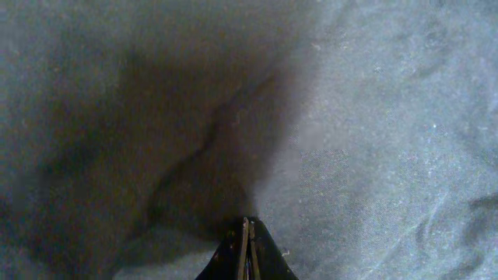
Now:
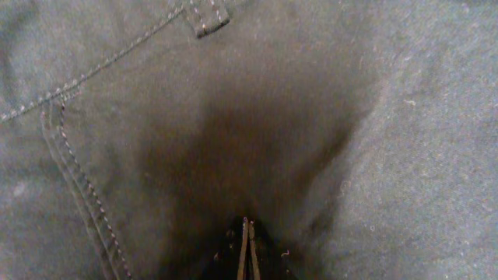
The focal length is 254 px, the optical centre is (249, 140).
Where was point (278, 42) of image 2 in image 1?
out of view
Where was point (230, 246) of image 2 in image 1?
on the gripper
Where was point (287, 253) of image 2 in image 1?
moved
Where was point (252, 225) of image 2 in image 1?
on the gripper
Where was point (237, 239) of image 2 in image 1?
on the gripper
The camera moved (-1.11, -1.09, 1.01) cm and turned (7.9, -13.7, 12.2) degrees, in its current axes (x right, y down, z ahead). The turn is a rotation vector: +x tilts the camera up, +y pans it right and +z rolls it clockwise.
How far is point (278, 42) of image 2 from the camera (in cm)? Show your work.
Same point in image 1: out of view, so can't triangulate
Depth by eye ~ 9.3 cm
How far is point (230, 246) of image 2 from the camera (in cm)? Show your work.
Same point in image 1: it moves with the camera, so can't triangulate
Depth by eye ~ 6.9 cm
